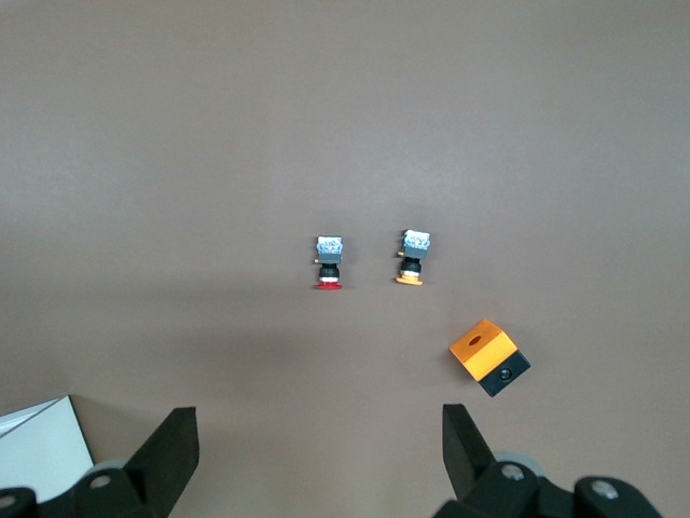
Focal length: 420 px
### I'd like to know the width of the orange block at pixel 485,348. Use centimeters. Leave out the unit.
7.0

### Guess how far the orange block at pixel 485,348 is from the lens. Use centimeters. Leave out the unit.
56.5

